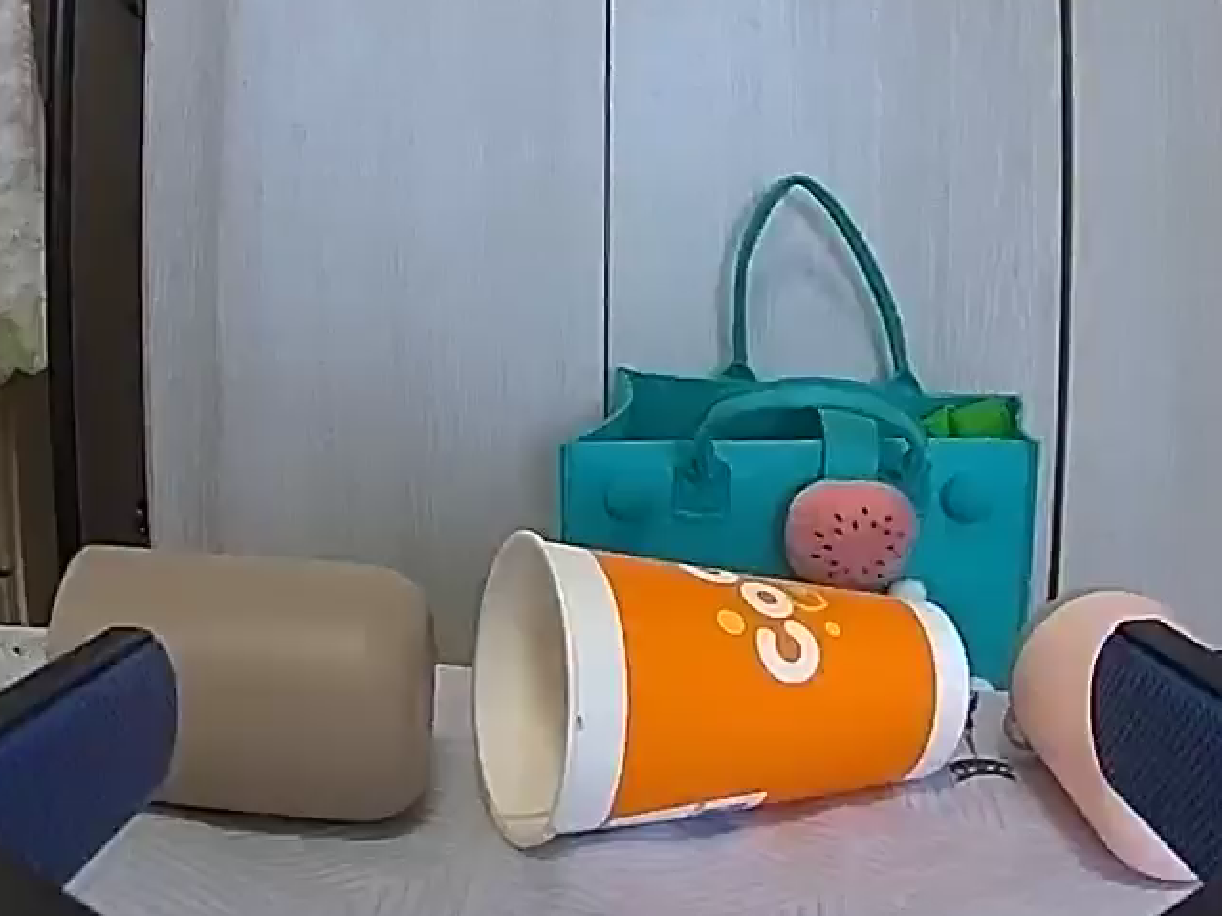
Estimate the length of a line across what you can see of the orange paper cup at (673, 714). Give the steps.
Actual span ~ 14.5 cm
Edge pixels: (475, 680), (944, 762)
Span in the image = sqrt((944 - 475)**2 + (762 - 680)**2) = 476 px
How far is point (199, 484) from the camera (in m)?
1.03
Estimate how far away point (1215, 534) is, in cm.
106.7
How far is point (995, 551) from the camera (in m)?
0.85
